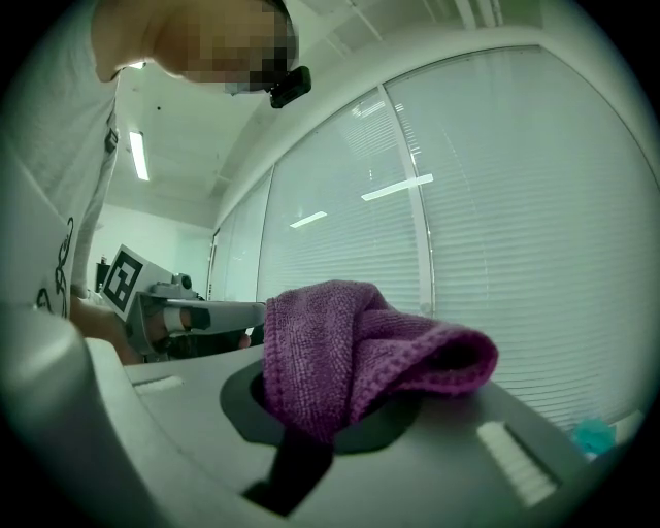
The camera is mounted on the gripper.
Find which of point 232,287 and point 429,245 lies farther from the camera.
point 232,287

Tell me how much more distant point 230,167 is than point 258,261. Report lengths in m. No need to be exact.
1.3

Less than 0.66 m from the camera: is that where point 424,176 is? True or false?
True

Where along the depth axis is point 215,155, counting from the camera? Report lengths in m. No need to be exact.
2.1

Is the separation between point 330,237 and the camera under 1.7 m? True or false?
True

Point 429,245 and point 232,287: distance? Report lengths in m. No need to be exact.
1.9

